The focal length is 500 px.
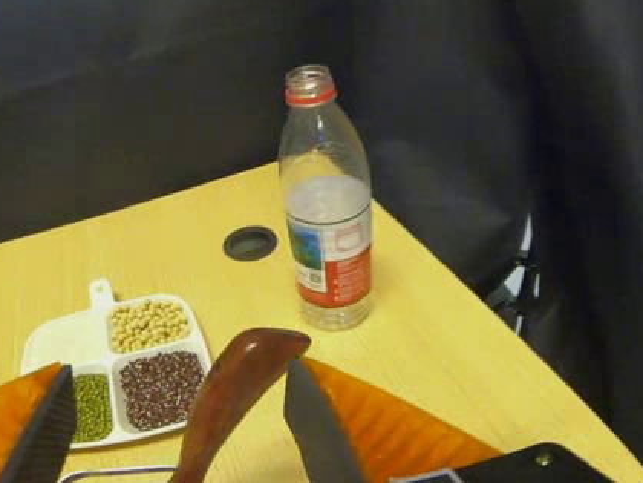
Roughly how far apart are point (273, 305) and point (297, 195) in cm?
13.9

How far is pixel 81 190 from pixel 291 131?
39.4 centimetres

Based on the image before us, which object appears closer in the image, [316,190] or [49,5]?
[316,190]

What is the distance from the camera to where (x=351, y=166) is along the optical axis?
298 millimetres

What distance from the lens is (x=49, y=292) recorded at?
436 mm

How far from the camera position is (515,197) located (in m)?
0.717

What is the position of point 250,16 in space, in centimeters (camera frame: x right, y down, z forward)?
(-7.4, -30.5, 53.3)

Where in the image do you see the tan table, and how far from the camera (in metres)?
(418, 350), 0.350 metres

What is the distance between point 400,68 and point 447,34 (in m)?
0.084

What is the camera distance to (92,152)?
1.785ft

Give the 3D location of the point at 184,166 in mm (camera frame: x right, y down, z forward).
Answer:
(-174, -108, 606)

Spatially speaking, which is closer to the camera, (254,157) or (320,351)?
(320,351)

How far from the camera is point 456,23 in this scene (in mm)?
577

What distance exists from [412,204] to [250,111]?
0.281m

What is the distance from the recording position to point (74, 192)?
1.845ft

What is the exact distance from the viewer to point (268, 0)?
0.531 metres

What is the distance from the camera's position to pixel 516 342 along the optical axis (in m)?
0.341

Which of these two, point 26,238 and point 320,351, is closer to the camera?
point 320,351
